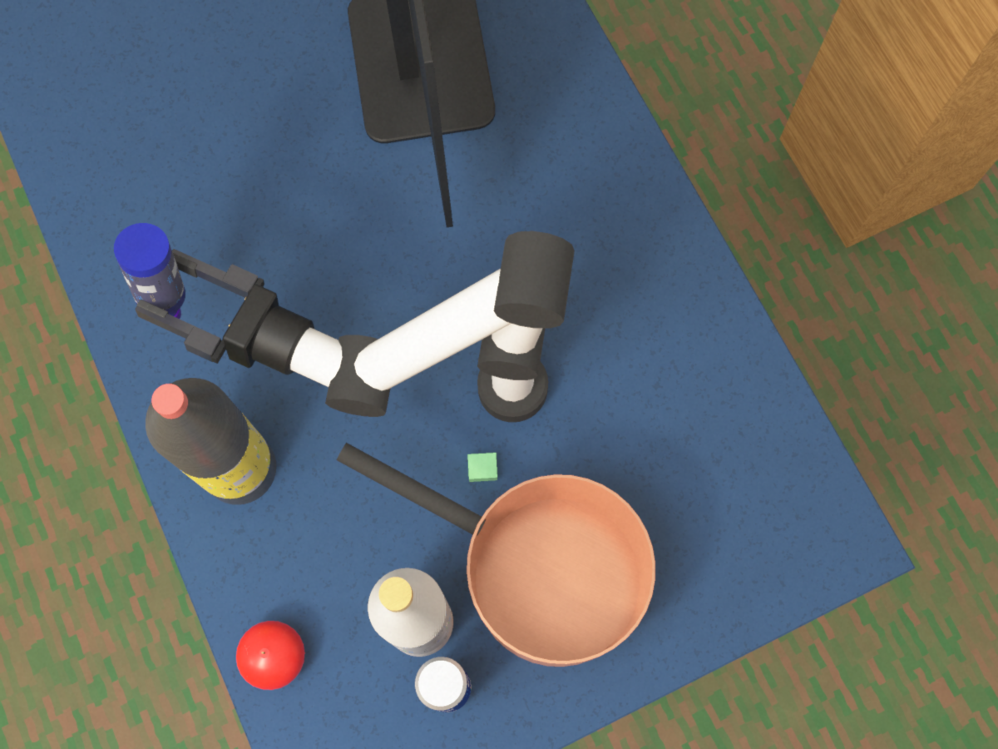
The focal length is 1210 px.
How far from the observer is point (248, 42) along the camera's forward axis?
1.601 metres

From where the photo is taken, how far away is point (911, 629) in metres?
2.295

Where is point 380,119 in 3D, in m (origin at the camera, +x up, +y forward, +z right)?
(0.327, 1.556, -0.152)

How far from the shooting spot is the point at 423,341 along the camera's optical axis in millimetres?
1168

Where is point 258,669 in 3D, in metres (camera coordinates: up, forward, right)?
(-0.318, 1.309, -0.260)

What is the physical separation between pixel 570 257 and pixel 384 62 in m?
0.610

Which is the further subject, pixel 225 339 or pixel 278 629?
pixel 278 629

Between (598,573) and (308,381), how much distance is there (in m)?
0.416

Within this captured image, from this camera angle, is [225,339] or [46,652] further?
[46,652]

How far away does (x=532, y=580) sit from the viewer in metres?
1.393

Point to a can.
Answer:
[442, 685]

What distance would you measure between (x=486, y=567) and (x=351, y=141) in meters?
0.574

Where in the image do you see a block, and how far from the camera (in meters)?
[482, 467], 1.418 meters

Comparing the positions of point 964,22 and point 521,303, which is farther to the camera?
point 964,22

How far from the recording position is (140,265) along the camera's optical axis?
1201 millimetres

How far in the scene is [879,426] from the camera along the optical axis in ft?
7.896

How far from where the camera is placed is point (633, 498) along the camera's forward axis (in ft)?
4.669

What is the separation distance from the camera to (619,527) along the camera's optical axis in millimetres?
1405

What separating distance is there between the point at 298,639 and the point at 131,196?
1.992ft
